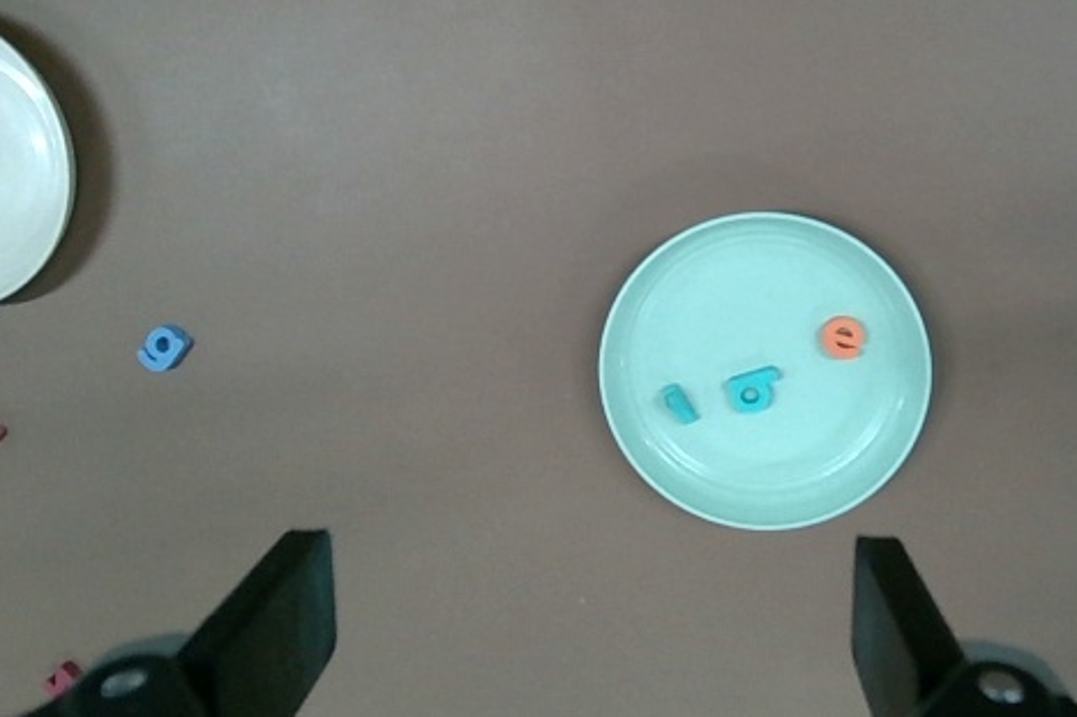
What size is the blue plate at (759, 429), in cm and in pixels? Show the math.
Real span ≈ 19.8 cm
Edge pixels: (600, 371), (930, 371)
Apparent span = 930 - 600 = 330 px
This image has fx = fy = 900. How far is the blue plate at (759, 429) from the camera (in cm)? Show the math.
Distance = focal length × real span / apparent span = 900 × 19.8 / 330 = 54.0 cm
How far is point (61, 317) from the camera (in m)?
0.608
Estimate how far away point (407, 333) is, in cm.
58.2
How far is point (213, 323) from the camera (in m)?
0.596
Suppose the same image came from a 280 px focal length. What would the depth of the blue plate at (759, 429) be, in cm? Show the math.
Distance = focal length × real span / apparent span = 280 × 19.8 / 330 = 16.8 cm
